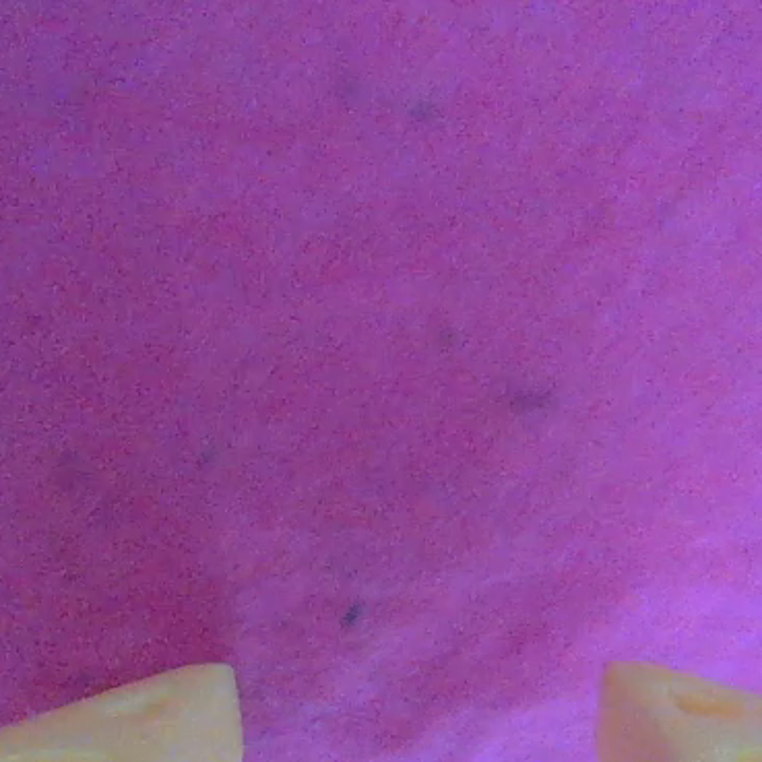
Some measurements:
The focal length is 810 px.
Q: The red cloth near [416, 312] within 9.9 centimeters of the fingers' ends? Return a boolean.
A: True
